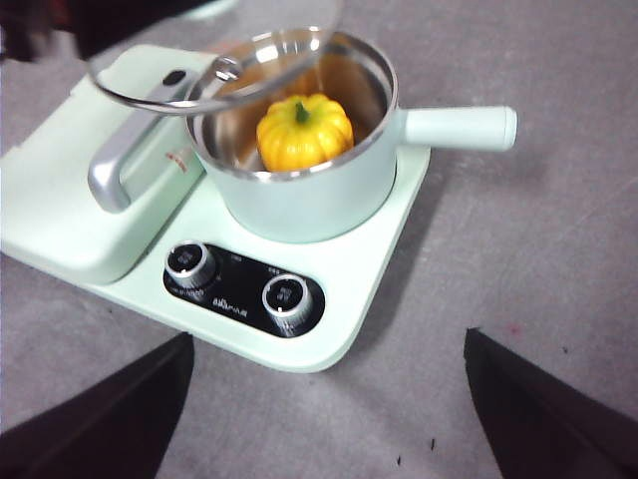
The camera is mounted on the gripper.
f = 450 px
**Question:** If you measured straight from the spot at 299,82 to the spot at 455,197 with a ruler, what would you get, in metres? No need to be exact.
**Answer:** 0.18 m

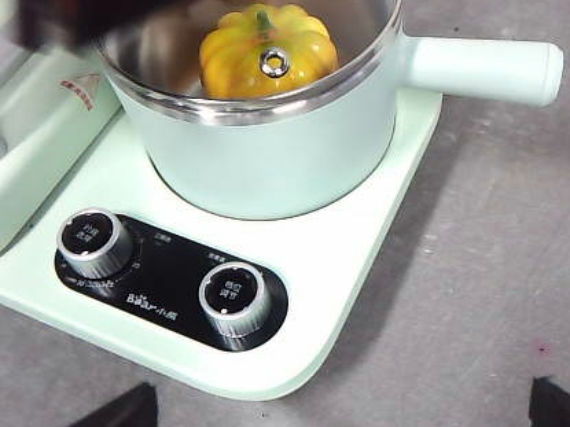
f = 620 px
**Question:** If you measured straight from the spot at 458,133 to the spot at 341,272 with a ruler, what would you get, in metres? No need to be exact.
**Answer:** 0.17 m

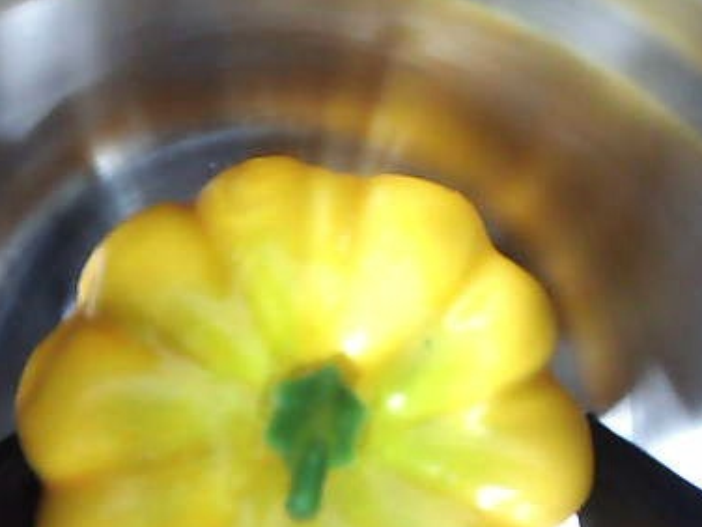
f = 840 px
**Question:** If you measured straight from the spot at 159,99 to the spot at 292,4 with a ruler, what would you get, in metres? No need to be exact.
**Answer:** 0.03 m

